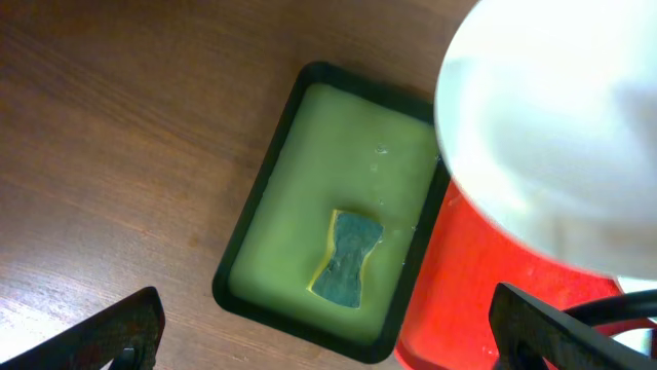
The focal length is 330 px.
[request] Gripper needs to face the dark green tray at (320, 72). What's the shift across and up/down?
1: 0.4 inches to the left, 0.9 inches down
2: 0.4 inches to the left, 0.9 inches up
[reply] 2
[request] Would moving the gripper 20 inches in its pointing direction leave it still before the dark green tray?
1: Yes
2: No
[reply] 2
